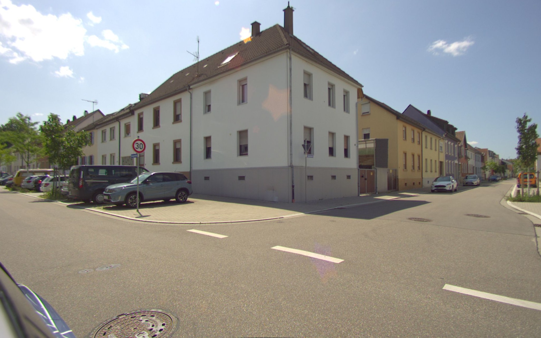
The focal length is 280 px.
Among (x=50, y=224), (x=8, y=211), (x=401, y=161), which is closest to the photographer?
(x=50, y=224)

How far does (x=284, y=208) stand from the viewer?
1293cm

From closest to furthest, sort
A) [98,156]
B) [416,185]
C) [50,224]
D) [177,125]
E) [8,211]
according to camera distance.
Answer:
[50,224]
[8,211]
[177,125]
[416,185]
[98,156]

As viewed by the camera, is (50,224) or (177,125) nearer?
(50,224)

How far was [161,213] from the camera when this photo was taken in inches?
442

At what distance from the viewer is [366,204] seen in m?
16.0

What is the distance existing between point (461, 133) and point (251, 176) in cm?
5628

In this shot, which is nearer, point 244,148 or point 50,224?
point 50,224

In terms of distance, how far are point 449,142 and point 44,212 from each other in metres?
51.3

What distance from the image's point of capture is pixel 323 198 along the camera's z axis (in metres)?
16.5

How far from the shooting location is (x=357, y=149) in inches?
794

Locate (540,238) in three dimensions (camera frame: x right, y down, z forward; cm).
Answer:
(681, 170, 697)

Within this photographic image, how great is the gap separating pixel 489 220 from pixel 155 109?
23492mm

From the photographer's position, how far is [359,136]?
2023cm

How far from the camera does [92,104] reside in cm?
3890

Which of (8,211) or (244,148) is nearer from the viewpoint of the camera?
(8,211)

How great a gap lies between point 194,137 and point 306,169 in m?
9.25

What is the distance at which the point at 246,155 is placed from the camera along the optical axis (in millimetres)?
16725

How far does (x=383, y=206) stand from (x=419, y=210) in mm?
2080

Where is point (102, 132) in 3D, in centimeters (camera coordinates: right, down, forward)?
(-1931, -402, 3306)

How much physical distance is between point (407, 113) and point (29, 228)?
1952 inches

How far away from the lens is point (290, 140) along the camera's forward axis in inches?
570

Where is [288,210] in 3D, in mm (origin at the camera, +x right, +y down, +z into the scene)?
(973, 1787, 12062)
